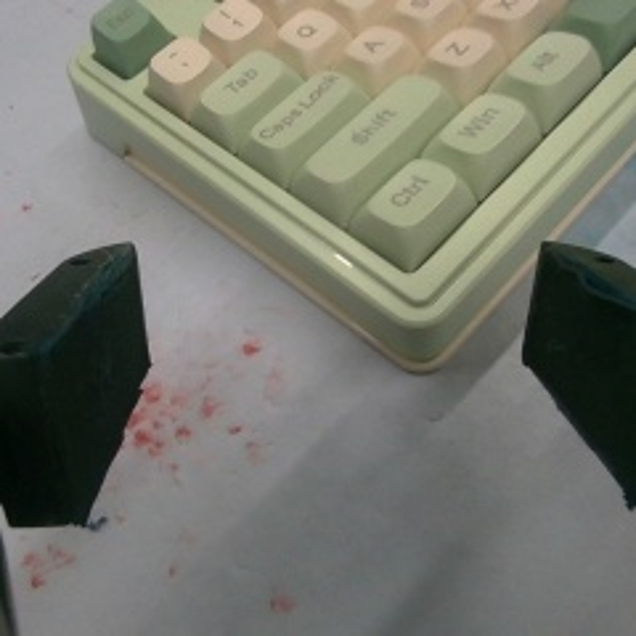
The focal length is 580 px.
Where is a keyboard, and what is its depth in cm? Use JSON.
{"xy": [390, 139], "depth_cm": 12.6}
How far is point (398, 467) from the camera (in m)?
0.121
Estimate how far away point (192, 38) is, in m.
0.153
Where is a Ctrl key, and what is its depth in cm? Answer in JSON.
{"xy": [422, 205], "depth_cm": 11.7}
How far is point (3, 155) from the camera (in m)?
0.206
